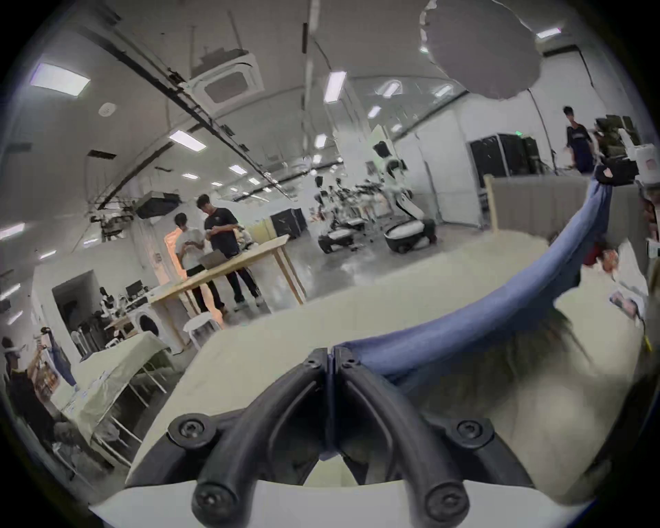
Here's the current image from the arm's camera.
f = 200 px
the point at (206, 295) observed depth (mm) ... 2788
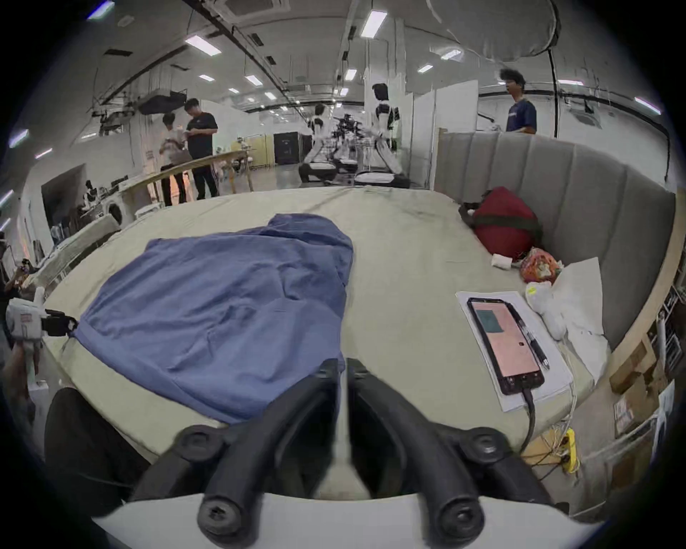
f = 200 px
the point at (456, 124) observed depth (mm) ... 1913
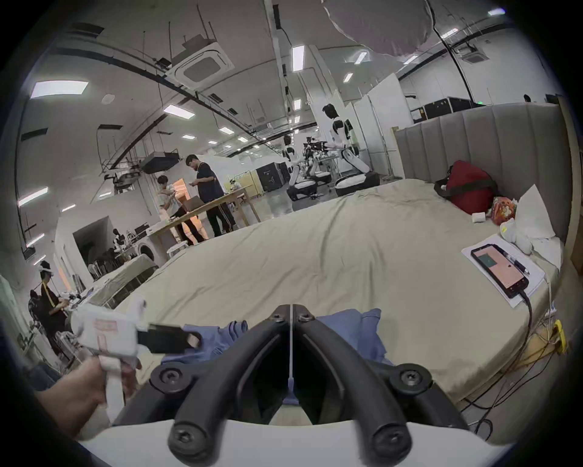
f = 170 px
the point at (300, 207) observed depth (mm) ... 3418
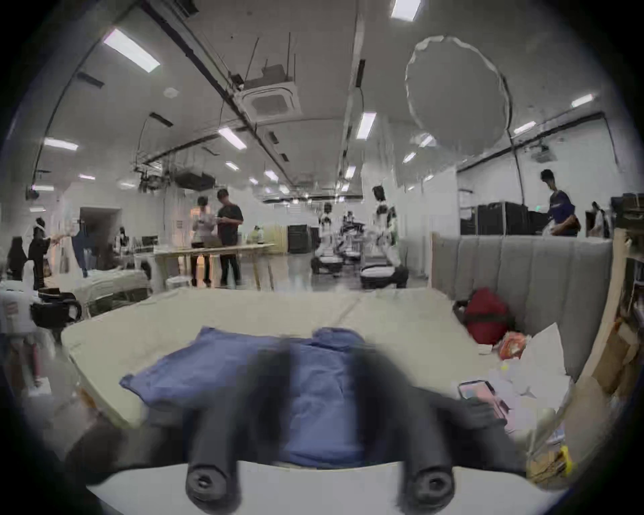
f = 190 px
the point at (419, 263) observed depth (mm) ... 3438
